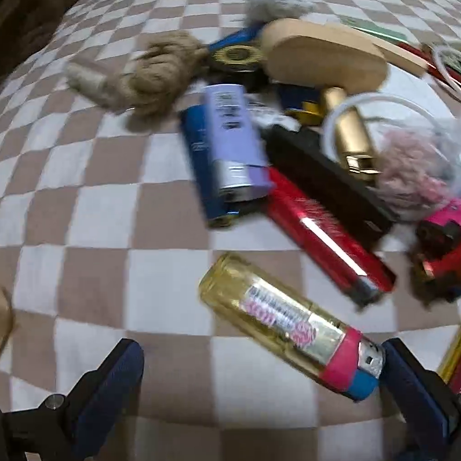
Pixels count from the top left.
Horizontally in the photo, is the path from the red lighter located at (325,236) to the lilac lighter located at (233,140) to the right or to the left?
left
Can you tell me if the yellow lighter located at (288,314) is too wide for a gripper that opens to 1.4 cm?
yes
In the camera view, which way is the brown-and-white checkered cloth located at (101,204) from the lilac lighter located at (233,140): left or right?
left
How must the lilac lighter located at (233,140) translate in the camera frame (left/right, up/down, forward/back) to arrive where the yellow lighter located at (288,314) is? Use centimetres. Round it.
right: 2 cm; down: 7 cm; back: 2 cm
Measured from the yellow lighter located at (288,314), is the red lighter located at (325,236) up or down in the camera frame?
up
